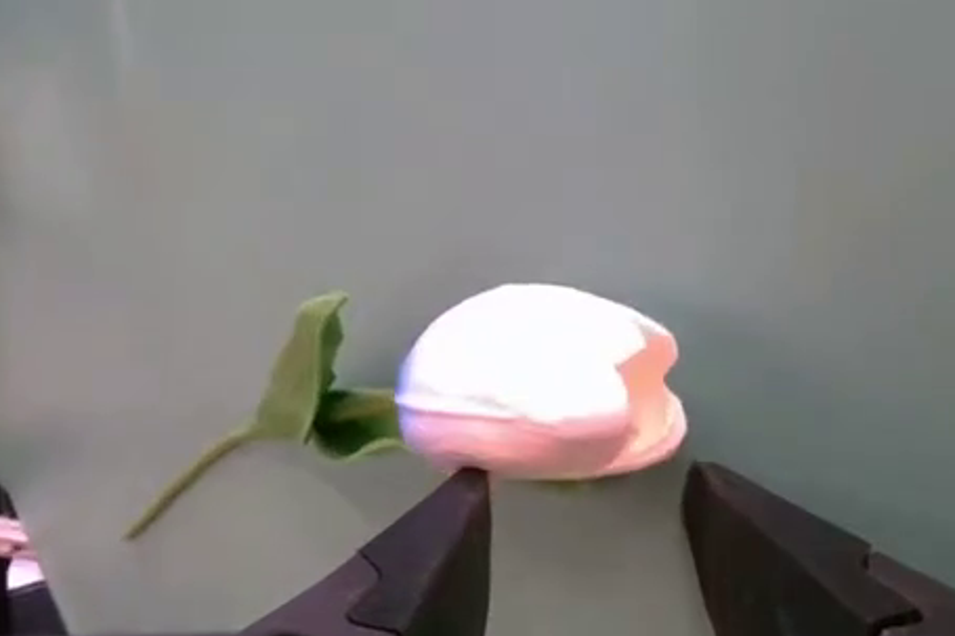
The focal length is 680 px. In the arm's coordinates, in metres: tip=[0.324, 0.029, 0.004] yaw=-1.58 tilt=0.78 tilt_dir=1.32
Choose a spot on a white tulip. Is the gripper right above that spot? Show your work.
White tulip: pixel (540, 383)
Spot straight below the gripper: (651, 475)
Offset right in the picture ≈ -0.002 m
Offset up in the picture ≈ 0.020 m
Picture right, in the arm's axes = (cos(yaw), sin(yaw)) = (cos(-1.58), sin(-1.58)) = (-0.009, -1.000)
Picture up, in the arm's axes = (-sin(yaw), cos(yaw)) = (1.000, -0.009)
Move = offset right × picture right + offset up × picture up = -0.002 × (-0.009, -1.000) + 0.020 × (1.000, -0.009) = (0.020, 0.002) m
Target = tip + move = (0.324, 0.029) + (0.020, 0.002) = (0.344, 0.031) m
Length of the move = √(0.020² + 0.002²) = 0.02010 m
Lined up (within 0.02 m)? 0.02010 ≥ 0.02, so no
